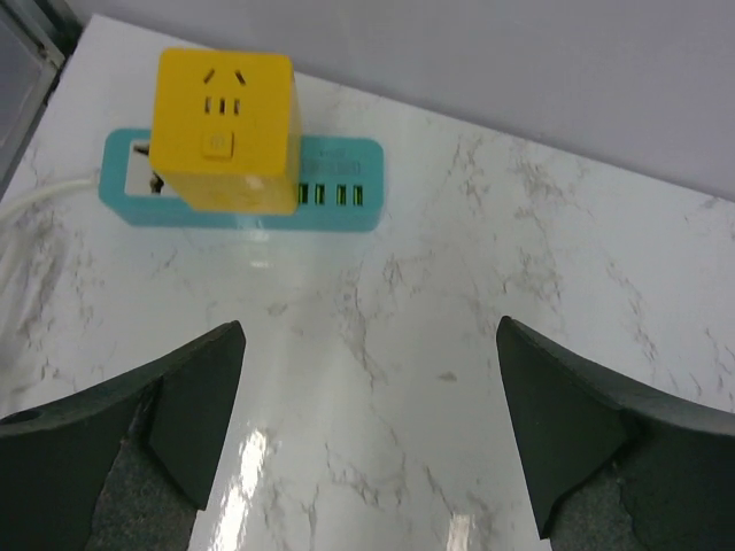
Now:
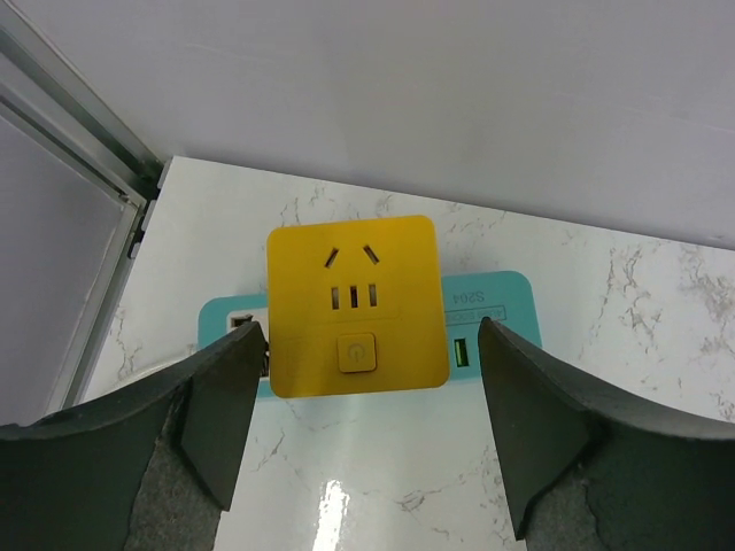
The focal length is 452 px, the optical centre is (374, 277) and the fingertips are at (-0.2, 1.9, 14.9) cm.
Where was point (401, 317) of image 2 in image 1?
[255, 125]
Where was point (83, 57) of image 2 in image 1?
out of view
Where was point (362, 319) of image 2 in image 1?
[226, 122]
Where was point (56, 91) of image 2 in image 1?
out of view
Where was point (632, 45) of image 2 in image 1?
out of view
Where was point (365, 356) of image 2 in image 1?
[223, 145]
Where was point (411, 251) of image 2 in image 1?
[271, 80]
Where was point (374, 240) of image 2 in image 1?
[244, 67]
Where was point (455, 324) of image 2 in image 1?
[317, 171]
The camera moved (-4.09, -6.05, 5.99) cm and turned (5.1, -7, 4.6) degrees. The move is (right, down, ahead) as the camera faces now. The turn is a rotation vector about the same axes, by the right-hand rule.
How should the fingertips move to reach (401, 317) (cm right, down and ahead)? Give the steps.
Same point in image 1: (255, 125)
Lens distortion: small
Corrected for the turn = (255, 125) rotated by (-5.1, 7, -4.6) degrees = (305, 179)
Parallax in y = 179 - 317 = -138 px
Pixels from centre = 179 - 277 = -98 px
Depth = (focal length * move down - pixels from centre * move ahead) / parallax = (452 * (-6.05) - (-98) * 5.99) / (-138) = (-2734.6 - (-587.02)) / (-138) = -2147.58 / (-138) = 15.6 cm
Right of the camera = (x - centre x) * depth / focal length = (401 - 374) * 15.6 / 452 = 0.9 cm
Down from the camera = (y - centre y) * depth / focal length = (317 - 277) * 15.6 / 452 = 1.4 cm
Offset = (right, down, depth) - fingertips = (0.9, 1.4, 15.6) - (-0.2, 1.9, 14.9) = (1.1, -0.5, 0.7) cm
Between the fingers? maybe
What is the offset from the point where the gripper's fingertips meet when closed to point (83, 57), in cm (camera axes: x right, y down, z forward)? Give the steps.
Same point in image 1: out of view, so can't triangulate
Estimated depth: about 20.9 cm
Right of the camera: about -13.7 cm
Down from the camera: about -10.3 cm
Offset = (right, down, depth) - fingertips = (-13.7, -10.3, 20.9) - (-0.2, 1.9, 14.9) = (-13.5, -12.2, 6.0) cm
Between the fingers? no
